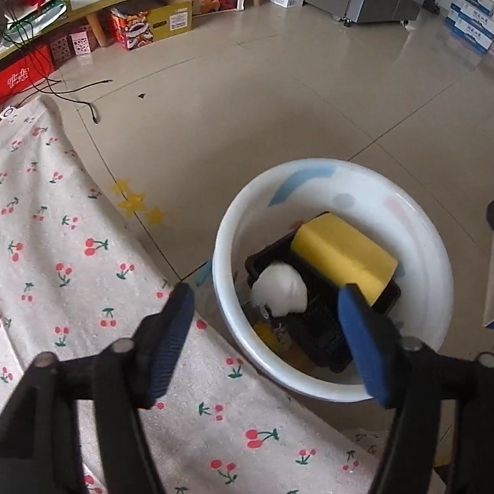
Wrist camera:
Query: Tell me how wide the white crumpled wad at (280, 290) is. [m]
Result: 0.042 m.
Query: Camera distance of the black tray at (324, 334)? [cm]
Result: 20.8 cm.
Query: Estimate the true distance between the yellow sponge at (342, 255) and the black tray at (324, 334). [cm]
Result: 6.5 cm.
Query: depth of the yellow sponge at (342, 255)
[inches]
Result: 8.7 in.
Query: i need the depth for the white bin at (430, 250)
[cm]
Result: 21.6 cm.
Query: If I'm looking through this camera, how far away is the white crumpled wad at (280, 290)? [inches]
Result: 7.7 in.
